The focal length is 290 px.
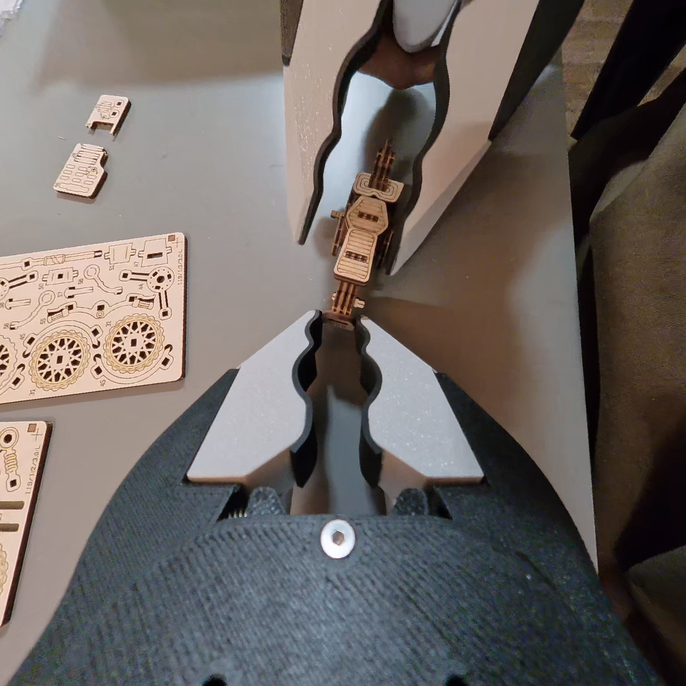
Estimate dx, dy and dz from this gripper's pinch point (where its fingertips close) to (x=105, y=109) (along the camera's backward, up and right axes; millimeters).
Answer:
(-49, 149, -166)

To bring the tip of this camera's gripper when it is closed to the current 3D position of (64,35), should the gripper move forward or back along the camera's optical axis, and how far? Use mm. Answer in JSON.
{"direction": "forward", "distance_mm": 73}

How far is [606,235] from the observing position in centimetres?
14.1

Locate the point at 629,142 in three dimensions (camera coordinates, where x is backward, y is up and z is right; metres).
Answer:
(-0.170, 0.119, 0.169)

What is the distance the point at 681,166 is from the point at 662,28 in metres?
0.22

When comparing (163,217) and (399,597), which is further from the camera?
(163,217)

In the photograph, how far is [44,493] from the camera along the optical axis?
0.471 feet

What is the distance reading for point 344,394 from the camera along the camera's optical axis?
14.9 centimetres

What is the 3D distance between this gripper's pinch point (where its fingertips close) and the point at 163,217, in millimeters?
133

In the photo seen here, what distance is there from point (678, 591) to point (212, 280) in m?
0.24

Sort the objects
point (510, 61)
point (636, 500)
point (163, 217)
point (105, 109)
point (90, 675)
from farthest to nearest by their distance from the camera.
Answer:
point (105, 109) → point (163, 217) → point (636, 500) → point (510, 61) → point (90, 675)

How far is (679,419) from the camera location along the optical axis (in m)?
0.11

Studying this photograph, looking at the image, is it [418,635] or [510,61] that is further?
[510,61]

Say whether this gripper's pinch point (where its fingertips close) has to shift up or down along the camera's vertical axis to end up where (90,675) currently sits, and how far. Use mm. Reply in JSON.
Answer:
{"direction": "down", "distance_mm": 57}

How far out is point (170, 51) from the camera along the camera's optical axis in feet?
0.71

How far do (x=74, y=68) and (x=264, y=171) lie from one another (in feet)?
0.60

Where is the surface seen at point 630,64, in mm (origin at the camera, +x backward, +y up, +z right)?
(-246, 238, 246)

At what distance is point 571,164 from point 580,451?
0.590 feet

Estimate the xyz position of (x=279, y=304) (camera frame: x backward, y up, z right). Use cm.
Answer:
(-16.3, 2.2, -3.6)

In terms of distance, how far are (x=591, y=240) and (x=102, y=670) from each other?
224mm

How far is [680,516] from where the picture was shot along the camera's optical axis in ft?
0.36

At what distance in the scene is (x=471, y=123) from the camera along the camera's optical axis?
0.354ft

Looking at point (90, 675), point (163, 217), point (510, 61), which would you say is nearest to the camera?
point (90, 675)

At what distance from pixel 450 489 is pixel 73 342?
20.3 cm

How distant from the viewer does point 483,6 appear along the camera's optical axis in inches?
3.69

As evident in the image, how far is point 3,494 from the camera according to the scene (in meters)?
0.14

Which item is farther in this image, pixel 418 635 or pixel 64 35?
pixel 64 35
